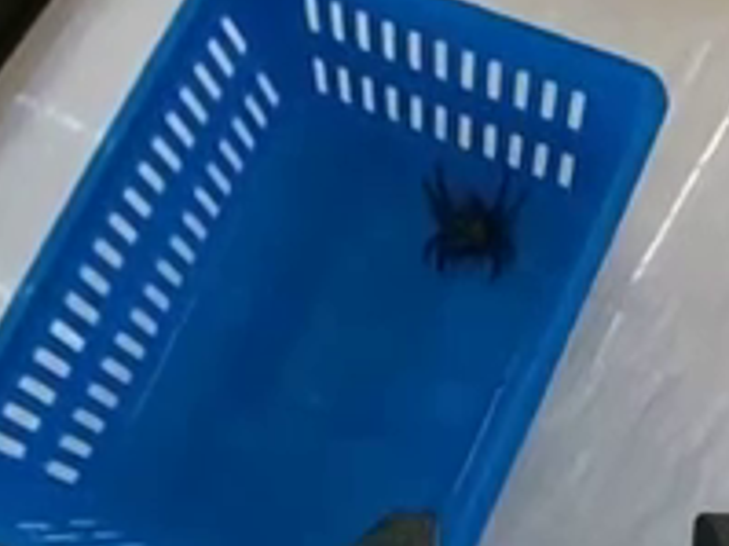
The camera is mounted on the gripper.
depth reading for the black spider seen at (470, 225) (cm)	31.2
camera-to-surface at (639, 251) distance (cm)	31.1
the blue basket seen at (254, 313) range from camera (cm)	31.5
